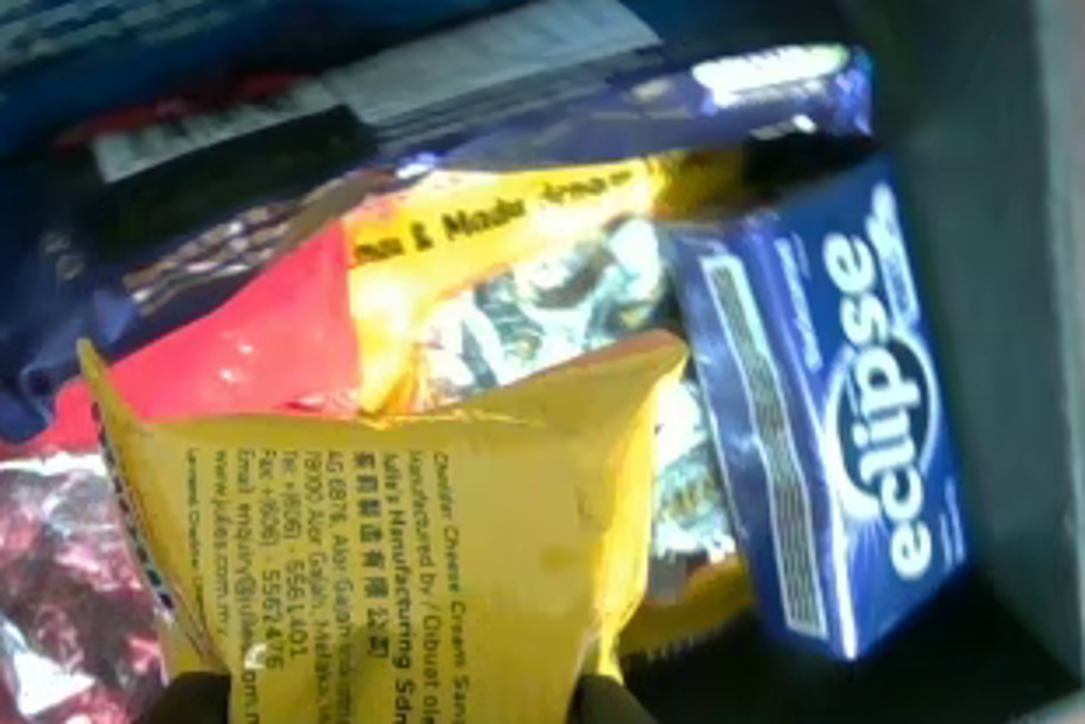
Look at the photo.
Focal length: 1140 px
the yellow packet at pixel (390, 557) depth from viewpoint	0.09 metres.
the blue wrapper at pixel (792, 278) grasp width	0.04 metres.
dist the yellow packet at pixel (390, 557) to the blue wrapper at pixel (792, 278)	0.10 metres.
